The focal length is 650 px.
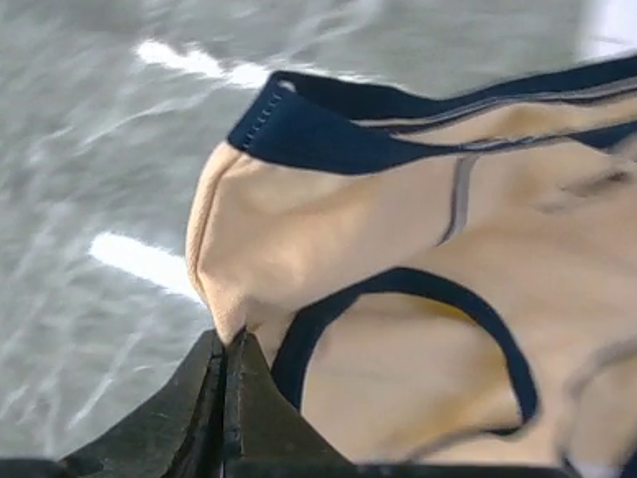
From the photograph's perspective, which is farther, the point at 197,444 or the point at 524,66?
the point at 524,66

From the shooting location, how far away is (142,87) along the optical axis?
414mm

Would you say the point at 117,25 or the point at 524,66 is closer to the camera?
the point at 524,66

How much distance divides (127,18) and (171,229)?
5.49 inches

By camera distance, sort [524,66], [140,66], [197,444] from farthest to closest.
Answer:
[140,66] > [524,66] > [197,444]

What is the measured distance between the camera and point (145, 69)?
412 millimetres

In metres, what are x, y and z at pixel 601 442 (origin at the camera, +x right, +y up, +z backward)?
(0.128, -0.093, -0.302)

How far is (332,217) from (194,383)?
0.273 feet

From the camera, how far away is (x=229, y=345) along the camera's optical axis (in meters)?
0.130

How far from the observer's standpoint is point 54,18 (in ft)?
1.417

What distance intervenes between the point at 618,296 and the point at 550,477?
0.272 m

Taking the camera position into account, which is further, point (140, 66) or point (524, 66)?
point (140, 66)

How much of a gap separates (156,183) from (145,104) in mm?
52

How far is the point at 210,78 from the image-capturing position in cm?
39.8

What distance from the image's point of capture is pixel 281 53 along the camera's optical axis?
0.382 metres

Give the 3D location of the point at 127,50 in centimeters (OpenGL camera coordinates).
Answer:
(-12.5, 12.3, -41.5)

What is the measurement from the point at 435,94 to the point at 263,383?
0.916 feet

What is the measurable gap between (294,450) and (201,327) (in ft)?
1.129

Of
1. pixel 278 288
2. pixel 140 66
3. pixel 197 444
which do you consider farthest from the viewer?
pixel 140 66

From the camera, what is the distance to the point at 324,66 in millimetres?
375

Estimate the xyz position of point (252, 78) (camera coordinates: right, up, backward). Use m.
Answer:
(-0.040, 0.096, -0.389)

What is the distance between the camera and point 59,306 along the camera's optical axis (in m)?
0.450

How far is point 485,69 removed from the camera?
0.348 metres
